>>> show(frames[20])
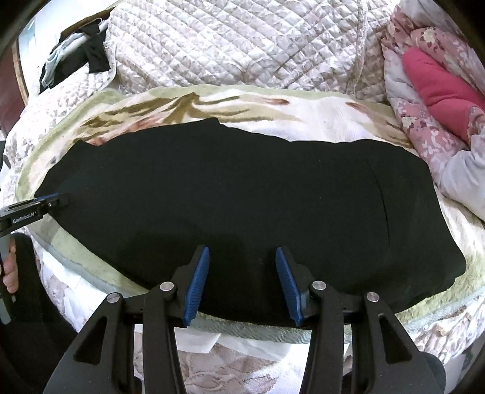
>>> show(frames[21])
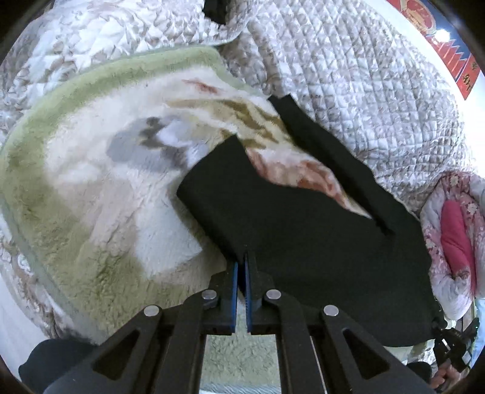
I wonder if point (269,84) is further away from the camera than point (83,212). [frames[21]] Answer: Yes
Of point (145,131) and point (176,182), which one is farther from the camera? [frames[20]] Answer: Point (145,131)
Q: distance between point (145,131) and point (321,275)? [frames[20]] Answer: Around 11.3 inches
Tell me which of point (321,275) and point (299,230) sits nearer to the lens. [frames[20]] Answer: Point (321,275)
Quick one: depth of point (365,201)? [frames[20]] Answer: Around 5.1 inches
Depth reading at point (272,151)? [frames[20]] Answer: Around 7.6 inches
